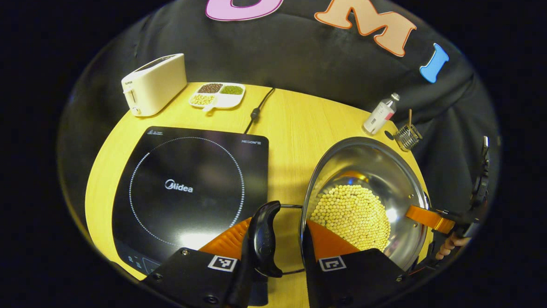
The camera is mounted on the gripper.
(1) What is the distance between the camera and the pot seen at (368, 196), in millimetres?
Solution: 205 mm
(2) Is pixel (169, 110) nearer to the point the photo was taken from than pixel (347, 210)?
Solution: No
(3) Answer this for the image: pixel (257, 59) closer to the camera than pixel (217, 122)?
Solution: No
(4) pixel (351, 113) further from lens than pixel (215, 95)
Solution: Yes
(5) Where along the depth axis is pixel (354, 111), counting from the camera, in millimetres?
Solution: 493 mm
